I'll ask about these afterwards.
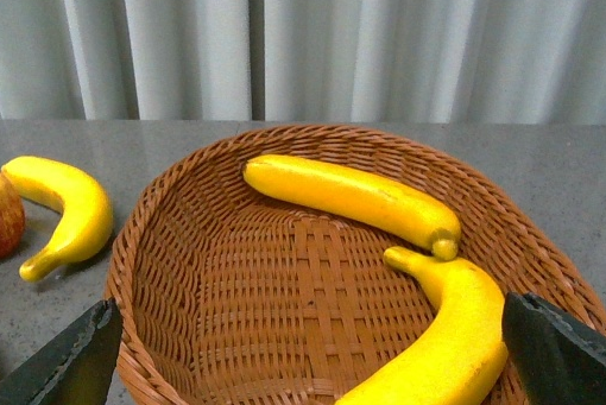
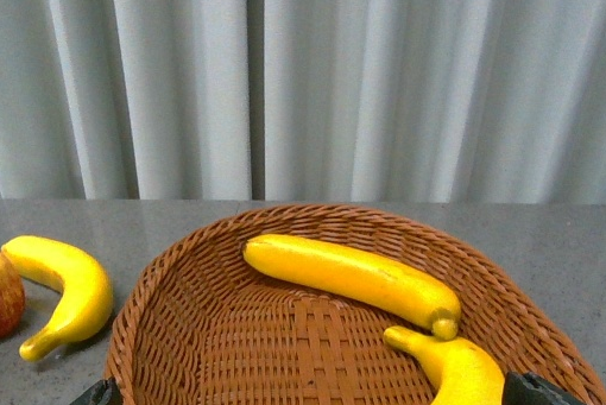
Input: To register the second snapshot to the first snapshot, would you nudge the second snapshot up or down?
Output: up
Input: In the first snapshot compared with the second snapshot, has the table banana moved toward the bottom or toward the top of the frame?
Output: toward the top
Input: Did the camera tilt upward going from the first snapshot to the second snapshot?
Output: yes
